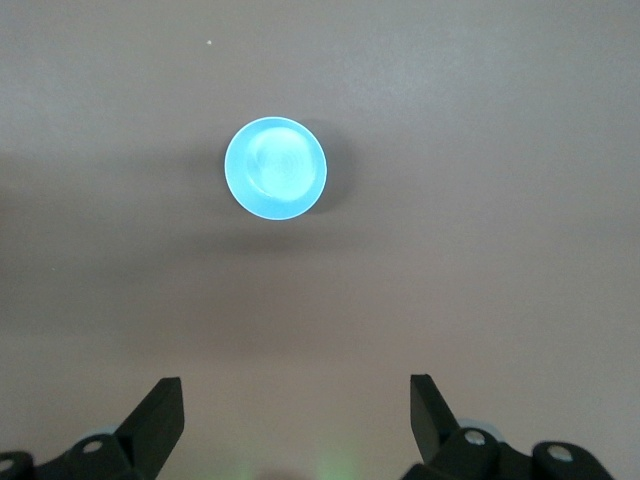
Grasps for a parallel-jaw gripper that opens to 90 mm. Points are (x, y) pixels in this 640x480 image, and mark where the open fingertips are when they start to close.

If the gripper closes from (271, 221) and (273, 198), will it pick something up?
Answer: Yes

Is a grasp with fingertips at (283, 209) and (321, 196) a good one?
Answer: No

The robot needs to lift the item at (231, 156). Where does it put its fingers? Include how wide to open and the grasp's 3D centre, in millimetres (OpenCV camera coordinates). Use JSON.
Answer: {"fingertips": [[297, 189], [316, 209]], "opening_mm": 35, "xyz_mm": [-20, -53, 493]}

